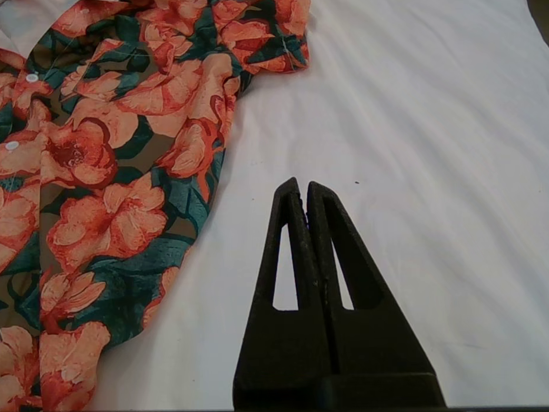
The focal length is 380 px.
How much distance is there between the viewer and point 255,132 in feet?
1.255

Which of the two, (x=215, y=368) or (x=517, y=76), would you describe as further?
(x=517, y=76)

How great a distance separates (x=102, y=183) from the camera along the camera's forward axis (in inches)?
13.62

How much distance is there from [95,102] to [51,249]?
17.7 centimetres

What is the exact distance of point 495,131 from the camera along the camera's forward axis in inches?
14.16

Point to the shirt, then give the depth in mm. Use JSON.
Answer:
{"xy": [75, 153], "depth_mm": 360}

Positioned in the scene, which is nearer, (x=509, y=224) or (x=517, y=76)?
(x=509, y=224)

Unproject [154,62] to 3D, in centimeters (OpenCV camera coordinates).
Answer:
(-13.9, -16.6, 43.4)

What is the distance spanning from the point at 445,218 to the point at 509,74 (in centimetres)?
21.4

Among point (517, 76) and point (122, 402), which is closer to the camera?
point (122, 402)

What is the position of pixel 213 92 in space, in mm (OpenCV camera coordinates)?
(-59, -109, 363)

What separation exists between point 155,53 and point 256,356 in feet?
1.457

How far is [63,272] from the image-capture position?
0.282 meters

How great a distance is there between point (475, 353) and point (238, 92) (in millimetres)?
320

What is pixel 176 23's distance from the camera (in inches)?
18.61

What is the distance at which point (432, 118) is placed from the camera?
1.226 ft

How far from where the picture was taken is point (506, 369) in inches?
9.78

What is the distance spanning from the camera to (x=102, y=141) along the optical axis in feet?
1.208
